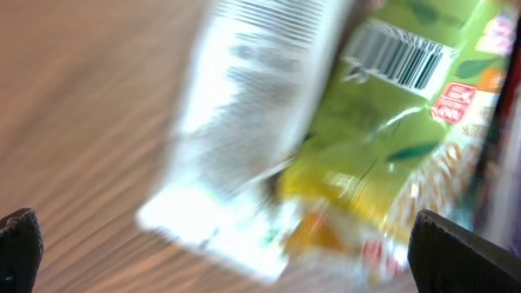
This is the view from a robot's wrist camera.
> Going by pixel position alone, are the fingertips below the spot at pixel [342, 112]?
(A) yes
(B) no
A
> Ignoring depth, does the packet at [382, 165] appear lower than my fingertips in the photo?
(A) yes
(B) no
B
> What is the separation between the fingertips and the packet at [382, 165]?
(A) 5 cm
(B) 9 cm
B
